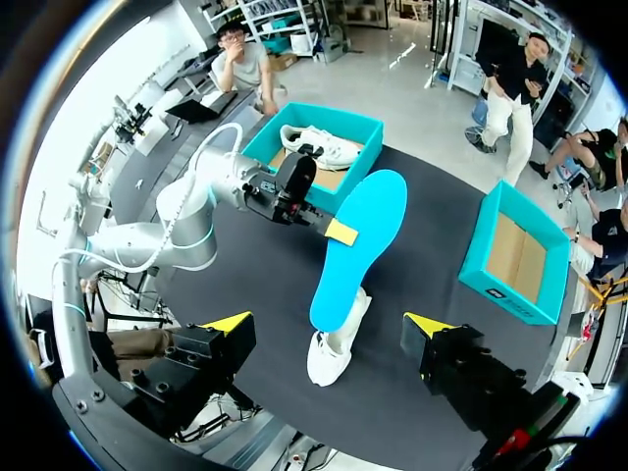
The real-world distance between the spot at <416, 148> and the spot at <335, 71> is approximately 1.781 metres.
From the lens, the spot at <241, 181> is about 0.298 metres away.
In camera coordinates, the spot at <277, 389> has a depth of 0.493 metres.
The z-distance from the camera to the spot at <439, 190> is 0.586 metres.
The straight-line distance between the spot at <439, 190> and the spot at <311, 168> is 0.472 metres.
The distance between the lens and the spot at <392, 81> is 1.908 metres.
